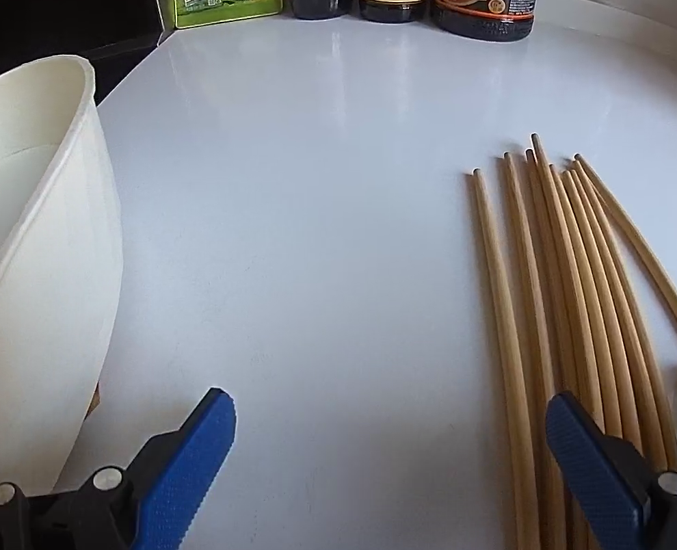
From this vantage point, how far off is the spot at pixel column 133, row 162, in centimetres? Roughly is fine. Estimated at 23 cm.
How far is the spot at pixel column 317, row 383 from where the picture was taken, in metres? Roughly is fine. Roughly 0.14 m from the viewpoint.
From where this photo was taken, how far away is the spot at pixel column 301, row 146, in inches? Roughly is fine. Its depth is about 9 in.
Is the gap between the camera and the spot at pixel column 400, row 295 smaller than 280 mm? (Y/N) Y
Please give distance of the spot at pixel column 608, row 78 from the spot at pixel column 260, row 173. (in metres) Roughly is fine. Just about 0.31 m.
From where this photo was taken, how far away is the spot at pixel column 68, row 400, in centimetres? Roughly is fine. Roughly 11 cm.
